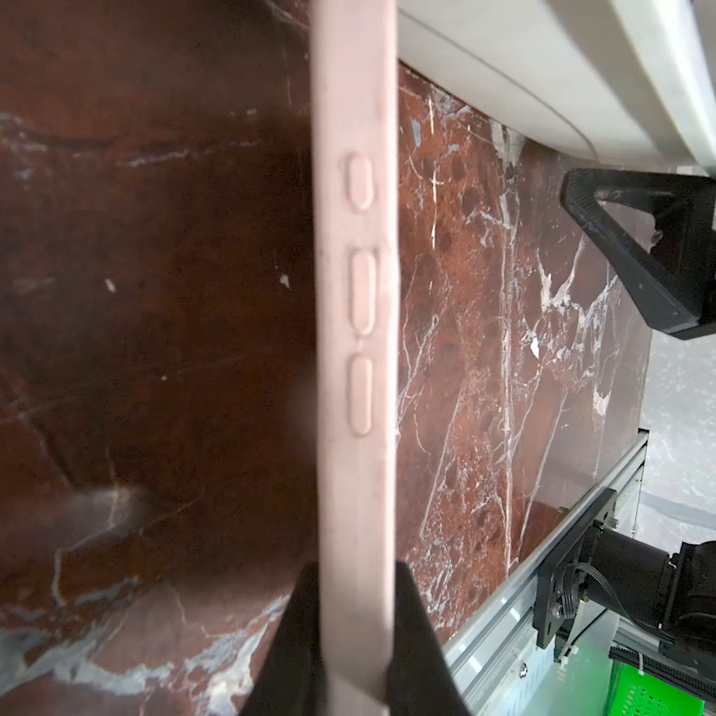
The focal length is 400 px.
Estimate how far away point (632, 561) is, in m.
0.342
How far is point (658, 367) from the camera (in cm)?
59.1
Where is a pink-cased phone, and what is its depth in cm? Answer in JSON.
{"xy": [352, 25], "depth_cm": 5.4}
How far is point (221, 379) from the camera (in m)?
0.103
